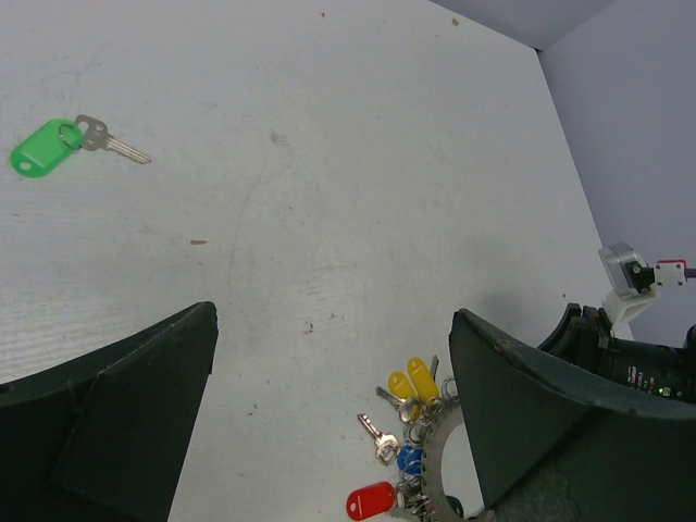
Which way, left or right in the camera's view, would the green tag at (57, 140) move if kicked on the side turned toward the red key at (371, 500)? left
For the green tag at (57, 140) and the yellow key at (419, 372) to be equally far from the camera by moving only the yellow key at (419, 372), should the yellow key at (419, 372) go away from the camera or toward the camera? toward the camera
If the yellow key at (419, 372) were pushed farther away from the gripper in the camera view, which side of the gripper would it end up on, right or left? right
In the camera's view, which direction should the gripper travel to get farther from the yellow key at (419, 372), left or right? left
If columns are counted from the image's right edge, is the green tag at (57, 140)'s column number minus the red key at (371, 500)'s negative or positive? positive
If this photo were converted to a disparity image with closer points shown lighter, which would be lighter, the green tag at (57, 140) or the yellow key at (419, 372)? the green tag
